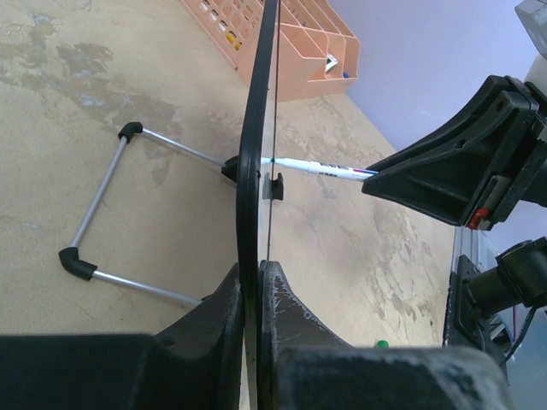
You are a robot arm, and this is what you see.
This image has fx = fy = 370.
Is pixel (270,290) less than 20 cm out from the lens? Yes
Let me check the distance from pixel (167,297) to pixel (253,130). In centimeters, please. 20.3 cm
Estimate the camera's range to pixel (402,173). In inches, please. 11.1 in
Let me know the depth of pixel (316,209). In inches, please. 18.2 in
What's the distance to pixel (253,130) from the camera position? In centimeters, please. 10.2 cm
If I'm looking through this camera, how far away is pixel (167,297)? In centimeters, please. 27.0 cm
